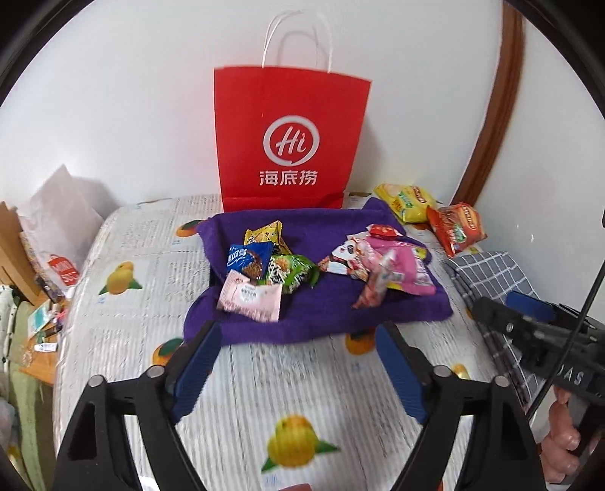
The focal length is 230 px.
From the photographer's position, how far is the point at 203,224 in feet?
1.162

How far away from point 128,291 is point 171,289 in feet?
0.255

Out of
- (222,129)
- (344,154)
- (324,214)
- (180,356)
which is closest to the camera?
(180,356)

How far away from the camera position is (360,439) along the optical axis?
7.74 inches

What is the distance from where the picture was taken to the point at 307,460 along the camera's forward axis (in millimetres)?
177

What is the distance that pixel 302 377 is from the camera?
0.803 ft

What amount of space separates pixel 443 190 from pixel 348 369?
24.86 inches

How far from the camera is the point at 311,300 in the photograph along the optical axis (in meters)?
0.314

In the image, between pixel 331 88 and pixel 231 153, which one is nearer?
pixel 331 88

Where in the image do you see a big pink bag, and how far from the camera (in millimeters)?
(408,270), 304 millimeters

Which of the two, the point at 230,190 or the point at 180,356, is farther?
the point at 230,190

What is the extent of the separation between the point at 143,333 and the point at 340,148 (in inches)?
15.71

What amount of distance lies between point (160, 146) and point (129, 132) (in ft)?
0.264

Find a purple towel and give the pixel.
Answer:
(333, 310)

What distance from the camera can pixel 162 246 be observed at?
352 millimetres

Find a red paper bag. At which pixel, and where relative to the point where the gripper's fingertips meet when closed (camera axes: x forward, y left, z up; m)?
(287,140), offset (0.180, 0.015, 0.216)

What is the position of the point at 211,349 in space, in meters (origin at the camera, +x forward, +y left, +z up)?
(0.097, 0.040, -0.040)

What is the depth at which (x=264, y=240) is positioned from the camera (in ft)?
1.058

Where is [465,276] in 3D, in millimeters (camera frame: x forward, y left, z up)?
(339, -301, -25)

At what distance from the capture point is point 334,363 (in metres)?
0.260

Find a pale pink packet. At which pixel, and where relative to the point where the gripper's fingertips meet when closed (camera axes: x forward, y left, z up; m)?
(252,298), offset (0.136, 0.054, -0.008)
